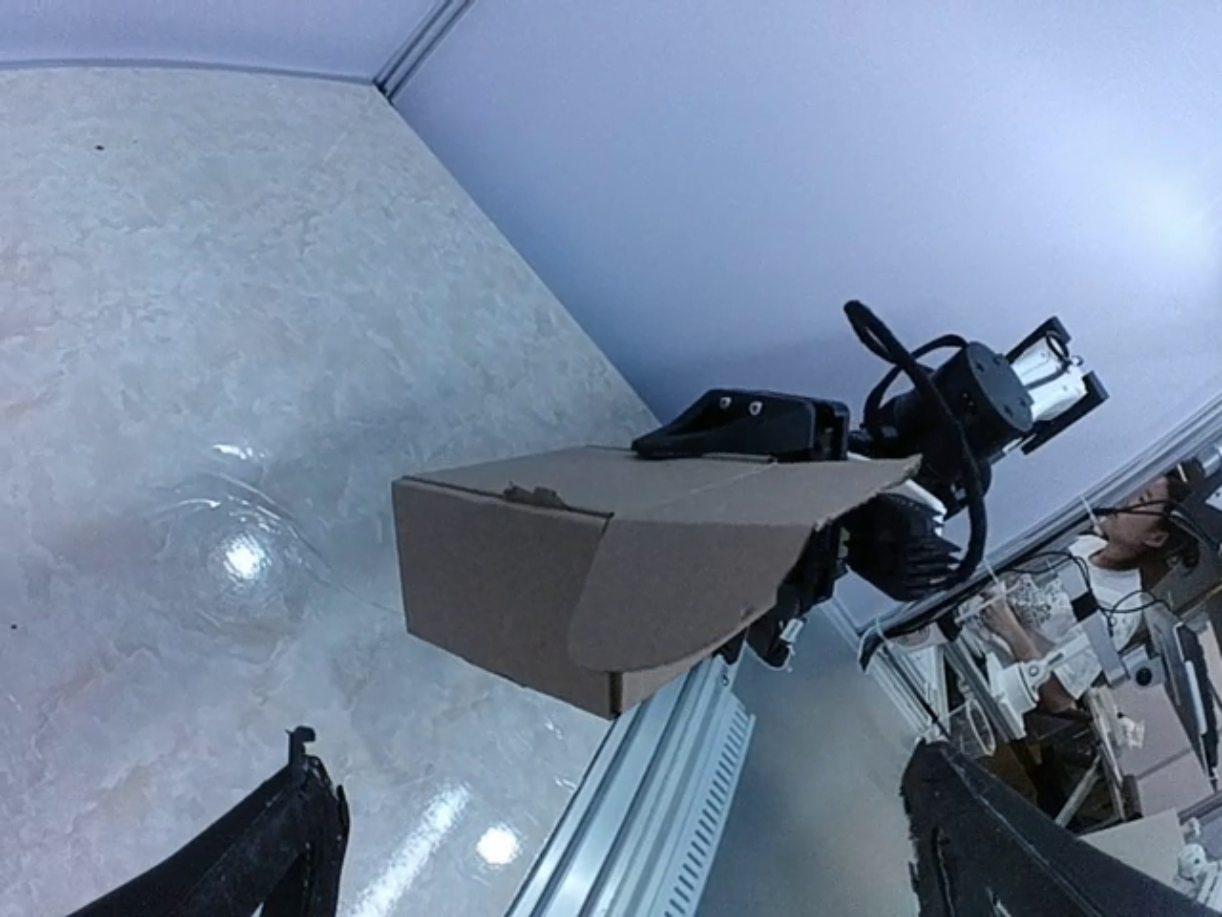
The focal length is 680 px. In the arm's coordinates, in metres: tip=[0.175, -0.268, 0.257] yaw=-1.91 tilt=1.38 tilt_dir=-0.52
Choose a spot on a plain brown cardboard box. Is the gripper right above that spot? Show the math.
Plain brown cardboard box: pixel (583, 574)
Where the gripper would land: (216, 899)
Offset right in the image: about 0.022 m
Offset up in the image: about 0.078 m
Image right, in the arm's axes = (cos(yaw), sin(yaw)) = (cos(-1.91), sin(-1.91)) = (-0.333, -0.943)
Image up, in the arm's axes = (-sin(yaw), cos(yaw)) = (0.943, -0.333)
Move = offset right * image right + offset up * image up = 0.022 * (-0.333, -0.943) + 0.078 * (0.943, -0.333) = (0.066, -0.047) m
New position = tip + move = (0.175, -0.268) + (0.066, -0.047) = (0.241, -0.315) m
Distance to move = sqrt(0.066^2 + (-0.047)^2) = 0.081 m
Lined up (within 0.02 m)? 0.081 >= 0.02, so no
